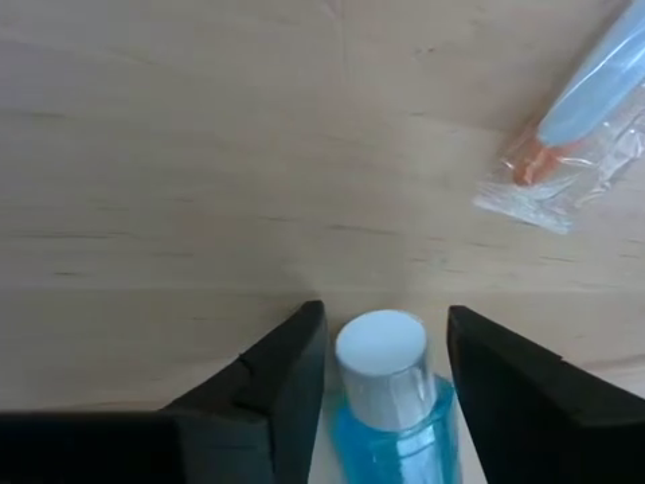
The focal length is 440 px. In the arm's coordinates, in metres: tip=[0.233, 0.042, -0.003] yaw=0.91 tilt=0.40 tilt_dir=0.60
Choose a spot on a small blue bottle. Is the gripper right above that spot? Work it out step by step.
Small blue bottle: pixel (395, 421)
Where the gripper would land: (387, 322)
Gap right in the picture ≈ -0.005 m
Gap up in the picture ≈ -0.016 m
Picture right, in the arm's axes = (cos(yaw), sin(yaw)) = (cos(0.91), sin(0.91)) = (0.614, 0.790)
Picture up, in the arm's axes = (-sin(yaw), cos(yaw)) = (-0.790, 0.614)
Move = gap right × picture right + gap up × picture up = -0.005 × (0.614, 0.790) + (-0.016) × (-0.790, 0.614) = (0.010, -0.014) m
Target = tip + move = (0.233, 0.042) + (0.010, -0.014) = (0.243, 0.028) m
Length of the move = √(0.010² + (-0.014)²) = 0.017 m
Lined up (within 0.02 m)? 0.017 < 0.02, so yes
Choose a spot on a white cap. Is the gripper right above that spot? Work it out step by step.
White cap: pixel (380, 343)
Where the gripper would land: (387, 322)
Gap right in the picture ≈ -0.006 m
Gap up in the picture ≈ 0.001 m
Picture right, in the arm's axes = (cos(yaw), sin(yaw)) = (cos(0.91), sin(0.91)) = (0.614, 0.790)
Picture up, in the arm's axes = (-sin(yaw), cos(yaw)) = (-0.790, 0.614)
Move = gap right × picture right + gap up × picture up = -0.006 × (0.614, 0.790) + 0.001 × (-0.790, 0.614) = (-0.004, -0.004) m
Target = tip + move = (0.233, 0.042) + (-0.004, -0.004) = (0.229, 0.038) m
Length of the move = √((-0.004)² + (-0.004)²) = 0.006 m
Lined up (within 0.02 m)? 0.006 < 0.02, so yes
